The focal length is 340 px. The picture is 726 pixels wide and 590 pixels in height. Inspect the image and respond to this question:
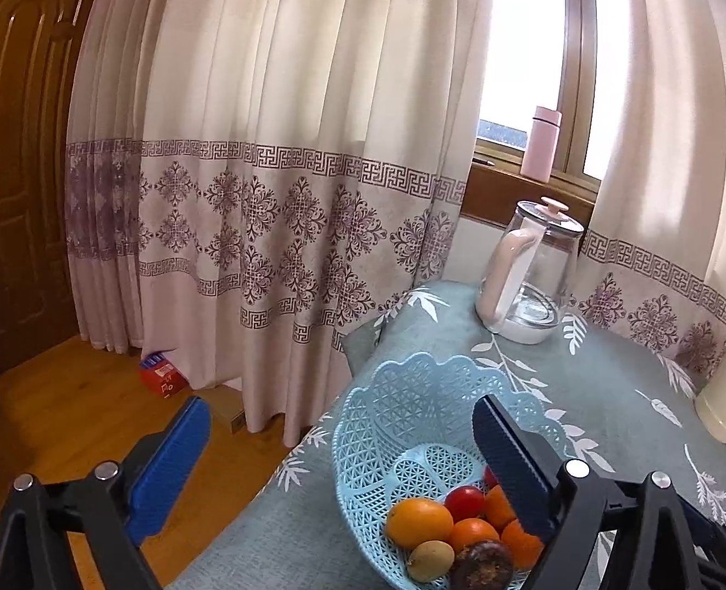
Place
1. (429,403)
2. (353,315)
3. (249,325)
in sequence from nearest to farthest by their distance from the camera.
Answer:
1. (429,403)
2. (353,315)
3. (249,325)

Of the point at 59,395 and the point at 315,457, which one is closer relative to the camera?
the point at 315,457

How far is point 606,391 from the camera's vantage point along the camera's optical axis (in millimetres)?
378

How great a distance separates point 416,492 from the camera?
8.82 inches

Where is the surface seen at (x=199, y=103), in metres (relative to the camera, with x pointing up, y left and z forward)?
(0.565, 0.462, 0.785)

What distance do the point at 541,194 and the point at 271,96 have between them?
0.592 metres

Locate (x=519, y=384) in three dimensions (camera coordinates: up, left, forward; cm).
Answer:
(-10.7, -19.3, 37.3)

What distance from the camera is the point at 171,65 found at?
0.716m

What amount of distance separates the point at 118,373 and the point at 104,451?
408mm

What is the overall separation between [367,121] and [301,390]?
69.5cm

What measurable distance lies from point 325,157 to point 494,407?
2.104ft

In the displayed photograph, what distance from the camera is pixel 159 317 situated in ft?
3.479

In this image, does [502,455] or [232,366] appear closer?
[502,455]

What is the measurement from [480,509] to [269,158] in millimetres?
709

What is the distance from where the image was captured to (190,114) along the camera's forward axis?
80.3 centimetres

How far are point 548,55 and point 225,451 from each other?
147.8 cm

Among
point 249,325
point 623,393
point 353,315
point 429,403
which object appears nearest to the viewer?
point 429,403

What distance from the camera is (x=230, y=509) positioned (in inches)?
30.51

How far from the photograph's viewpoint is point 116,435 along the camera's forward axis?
2.830 feet

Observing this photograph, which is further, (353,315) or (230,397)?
(230,397)

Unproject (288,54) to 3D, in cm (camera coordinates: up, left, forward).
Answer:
(51.3, 14.7, 57.3)

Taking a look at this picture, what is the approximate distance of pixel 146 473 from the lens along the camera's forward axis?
0.062 m

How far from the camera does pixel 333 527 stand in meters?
0.191
